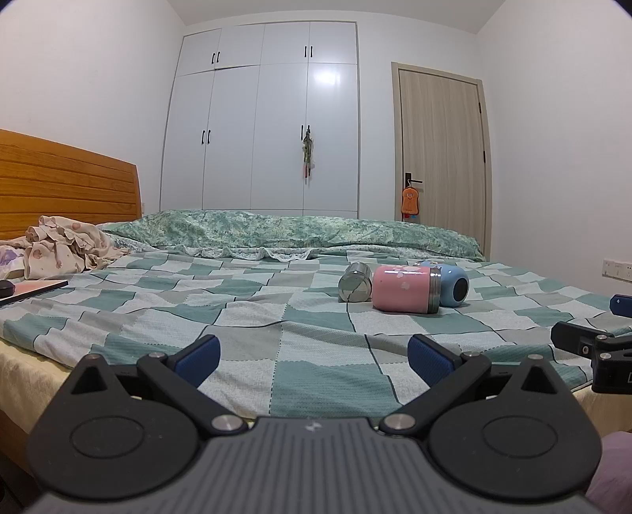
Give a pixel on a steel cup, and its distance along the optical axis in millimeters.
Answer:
(354, 282), 555 millimeters

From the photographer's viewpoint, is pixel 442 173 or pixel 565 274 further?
pixel 442 173

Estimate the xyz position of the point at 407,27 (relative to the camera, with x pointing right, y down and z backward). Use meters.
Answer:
(0.919, -2.356, -2.126)

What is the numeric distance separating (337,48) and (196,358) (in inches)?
114.22

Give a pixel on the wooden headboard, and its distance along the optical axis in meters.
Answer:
(67, 182), 1.139 meters

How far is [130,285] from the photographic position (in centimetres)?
58.5

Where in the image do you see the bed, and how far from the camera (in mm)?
[245, 316], 414 mm

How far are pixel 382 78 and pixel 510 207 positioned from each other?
1.588 metres

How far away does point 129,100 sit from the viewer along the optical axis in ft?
5.515

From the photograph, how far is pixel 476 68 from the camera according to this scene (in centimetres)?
215.3

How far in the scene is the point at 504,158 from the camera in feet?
6.876

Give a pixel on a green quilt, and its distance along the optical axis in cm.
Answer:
(296, 231), 123.0 cm

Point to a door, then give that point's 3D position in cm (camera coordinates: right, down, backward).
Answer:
[442, 158], at (111.8, -91.7, -229.1)

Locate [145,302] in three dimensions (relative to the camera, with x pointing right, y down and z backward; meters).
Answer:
(-0.306, 0.069, -0.468)

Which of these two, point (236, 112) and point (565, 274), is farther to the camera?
point (236, 112)

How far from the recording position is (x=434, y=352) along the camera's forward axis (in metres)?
0.113

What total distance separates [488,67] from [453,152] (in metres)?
1.083

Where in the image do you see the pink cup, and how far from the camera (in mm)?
[403, 288], 474 mm

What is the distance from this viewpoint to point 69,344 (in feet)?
0.787

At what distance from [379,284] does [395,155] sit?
211.5cm

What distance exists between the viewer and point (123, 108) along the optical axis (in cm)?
163.6

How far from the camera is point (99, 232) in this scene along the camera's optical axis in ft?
3.129

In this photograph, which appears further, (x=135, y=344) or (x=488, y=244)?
(x=488, y=244)
